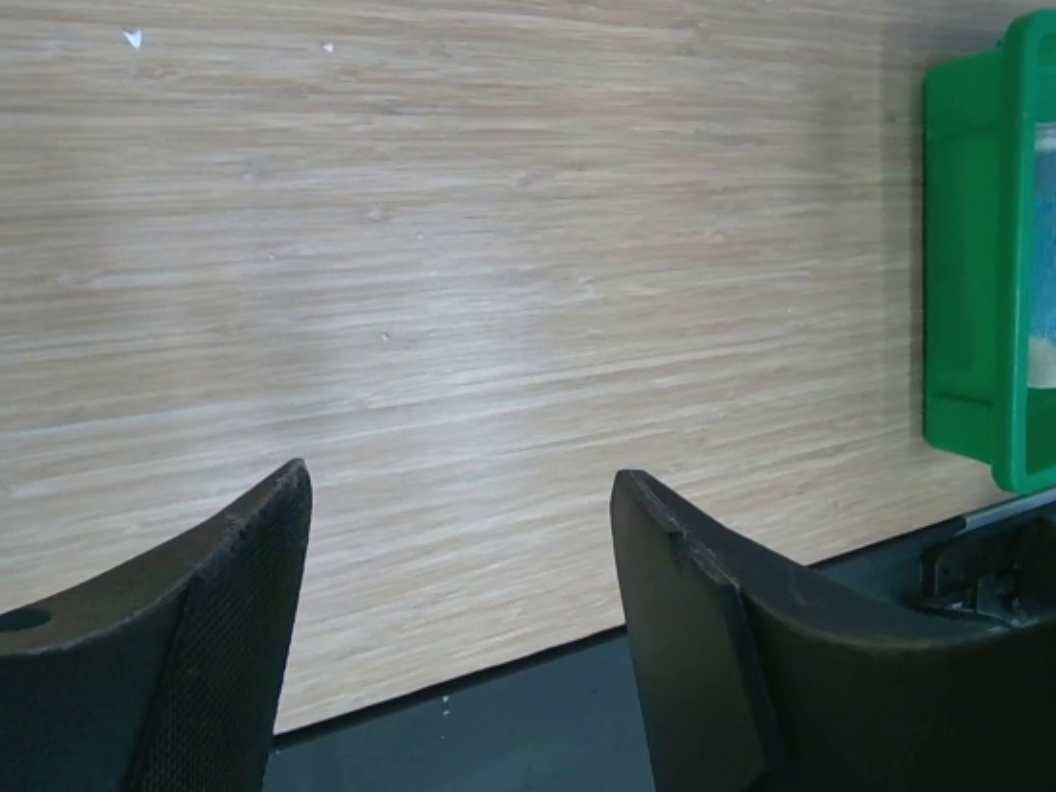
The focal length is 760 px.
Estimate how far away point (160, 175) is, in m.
0.258
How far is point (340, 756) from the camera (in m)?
0.315
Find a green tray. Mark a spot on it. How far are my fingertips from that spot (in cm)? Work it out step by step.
Where the fingertips would meet: at (467, 480), depth ≈ 14.9 cm
Green tray: at (987, 100), depth ≈ 37.6 cm
Ahead = object depth − fingertip depth = 37.6 − 14.9 = 22.7 cm
Right of the fingertips ≈ 25.8 cm
Down from the fingertips ≈ -16.3 cm
Total distance = √(ahead² + right² + down²) = √(22.7² + 25.8² + (-16.3)²) = 38.0 cm
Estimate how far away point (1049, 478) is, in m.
0.414
